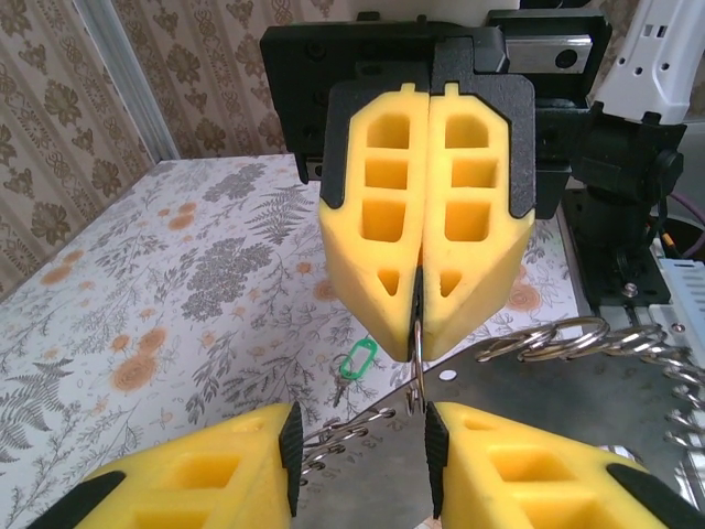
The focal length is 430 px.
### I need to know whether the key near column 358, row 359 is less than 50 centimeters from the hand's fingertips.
Yep

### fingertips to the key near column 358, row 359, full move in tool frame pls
Left: 0.1 centimeters / down: 18.6 centimeters / forward: 25.7 centimeters

